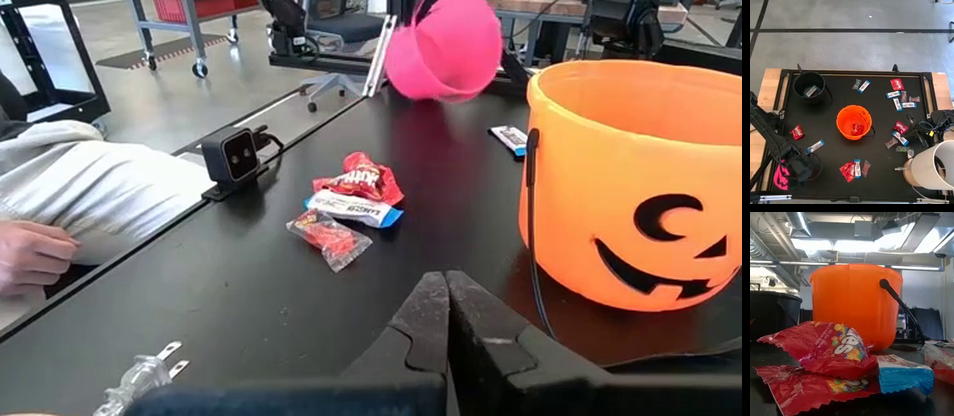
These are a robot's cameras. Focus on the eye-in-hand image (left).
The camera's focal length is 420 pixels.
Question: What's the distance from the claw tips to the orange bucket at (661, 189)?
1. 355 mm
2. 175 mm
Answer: 2.

